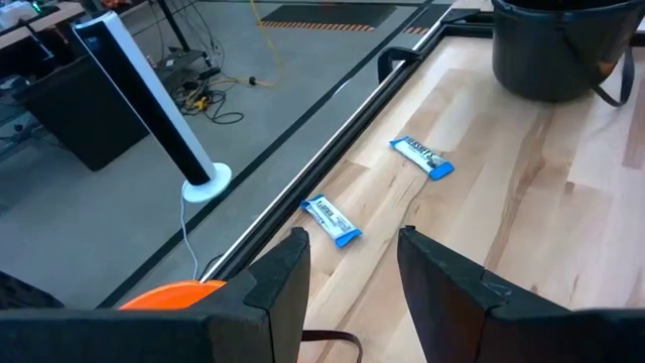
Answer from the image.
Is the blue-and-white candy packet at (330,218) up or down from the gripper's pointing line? Down.
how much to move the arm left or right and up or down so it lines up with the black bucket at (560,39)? Right: 0.268 m, up: 0.086 m.
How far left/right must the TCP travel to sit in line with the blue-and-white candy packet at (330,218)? Left: 0.006 m.
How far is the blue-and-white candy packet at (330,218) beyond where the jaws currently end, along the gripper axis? About 0.264 m.
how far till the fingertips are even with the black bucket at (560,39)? About 0.323 m.
